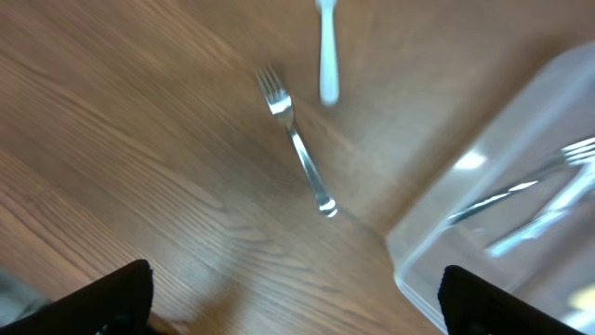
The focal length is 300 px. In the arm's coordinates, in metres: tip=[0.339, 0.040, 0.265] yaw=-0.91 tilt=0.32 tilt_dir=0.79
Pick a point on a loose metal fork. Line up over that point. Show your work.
Loose metal fork: at (301, 153)
Going straight down, the gripper lands at: (307, 165)
Error right in the picture ≈ -0.008 m
Error up in the picture ≈ 0.015 m
Picture right, in the arm's axes = (cos(yaw), sin(yaw)) = (cos(-0.91), sin(-0.91)) = (0.614, -0.790)
Picture up, in the arm's axes = (-sin(yaw), cos(yaw)) = (0.790, 0.614)
Move = error right · picture right + error up · picture up = -0.008 · (0.614, -0.790) + 0.015 · (0.790, 0.614) = (0.007, 0.016) m
Target = tip + move = (0.339, 0.040) + (0.007, 0.016) = (0.346, 0.056) m
Length of the move = √(0.007² + 0.016²) = 0.017 m
Lined up to begin with (within 0.02 m)? 0.017 < 0.02, so yes
